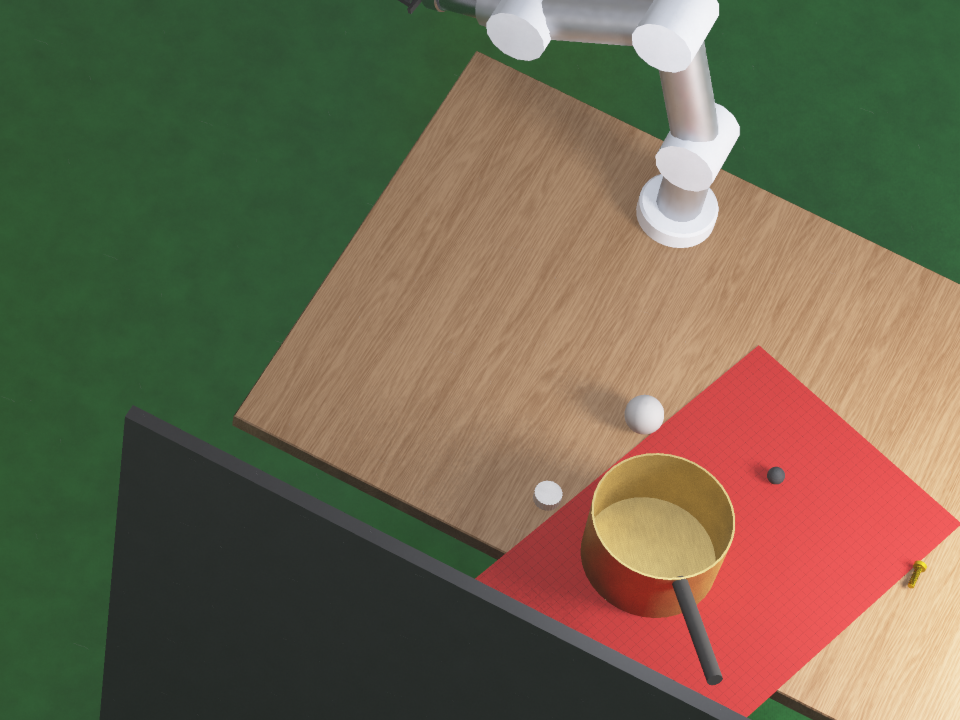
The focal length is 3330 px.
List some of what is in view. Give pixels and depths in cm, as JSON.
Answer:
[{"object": "pot", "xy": [659, 541], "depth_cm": 466.2}]

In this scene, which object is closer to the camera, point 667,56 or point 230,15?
point 667,56

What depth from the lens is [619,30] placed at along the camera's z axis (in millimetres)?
4648

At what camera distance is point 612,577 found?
14.924ft

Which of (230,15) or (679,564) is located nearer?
(679,564)

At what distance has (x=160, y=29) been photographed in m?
5.935

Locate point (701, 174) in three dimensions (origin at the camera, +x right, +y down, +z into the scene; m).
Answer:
(0.319, -0.267, 4.793)

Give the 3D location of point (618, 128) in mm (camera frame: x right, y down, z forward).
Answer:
(210, -352, 5053)

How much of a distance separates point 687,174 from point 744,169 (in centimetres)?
114.7

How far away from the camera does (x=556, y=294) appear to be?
4873mm

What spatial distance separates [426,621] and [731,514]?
58.3 centimetres

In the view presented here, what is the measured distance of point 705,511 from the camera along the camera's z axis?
465.9 centimetres

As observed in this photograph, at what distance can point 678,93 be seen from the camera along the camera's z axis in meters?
4.705

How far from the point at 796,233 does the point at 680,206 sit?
20.6cm

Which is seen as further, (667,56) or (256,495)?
(667,56)

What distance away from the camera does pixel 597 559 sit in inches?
179.42

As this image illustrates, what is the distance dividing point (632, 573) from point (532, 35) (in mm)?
779

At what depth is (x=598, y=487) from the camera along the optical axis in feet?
14.981
